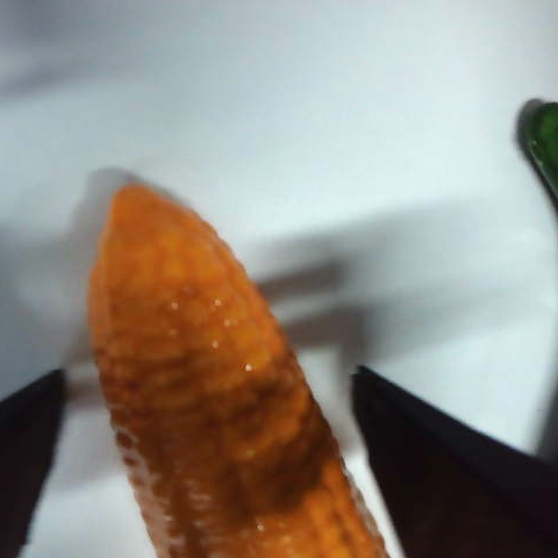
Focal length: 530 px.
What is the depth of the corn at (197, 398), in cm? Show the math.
Real size ≈ 4.0 cm
Endpoints: (116, 436), (292, 354)
Size in pixels = √((292 − 116)² + (436 − 354)²) = 194 px
Depth = focal length × real size / size in pixels = 530 × 4.0 / 194 = 10.9 cm
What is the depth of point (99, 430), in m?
0.14
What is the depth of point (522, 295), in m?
0.15
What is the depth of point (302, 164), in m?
0.14
